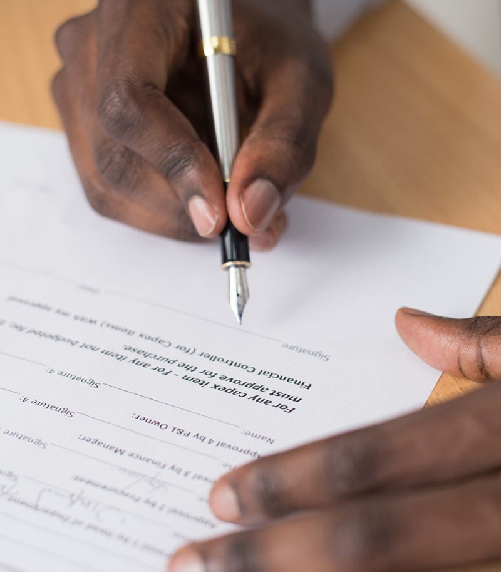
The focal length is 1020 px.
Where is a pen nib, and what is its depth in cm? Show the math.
Position in the image: (238, 290)
Opposite edges: (237, 265), (240, 324)
Span in the image = sqrt((240 - 237)^2 + (324 - 265)^2) = 59 px
True span ≈ 1.8 cm
Depth = focal length * true span / span in the image = 1020 * 1.8 / 59 = 31.1 cm
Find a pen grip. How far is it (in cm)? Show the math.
Position in the image: (233, 245)
Opposite edges: (224, 183), (242, 265)
Span in the image = sqrt((242 - 224)^2 + (265 - 183)^2) = 84 px
True span ≈ 2.6 cm
Depth = focal length * true span / span in the image = 1020 * 2.6 / 84 = 31.6 cm
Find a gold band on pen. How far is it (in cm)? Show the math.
Position in the image: (217, 46)
Opposite edges: (198, 47), (236, 45)
Span in the image = sqrt((236 - 198)^2 + (47 - 45)^2) = 38 px
True span ≈ 1.2 cm
Depth = focal length * true span / span in the image = 1020 * 1.2 / 38 = 32.2 cm
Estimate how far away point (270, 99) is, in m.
0.347
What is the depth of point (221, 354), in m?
0.305
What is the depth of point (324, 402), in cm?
29.0
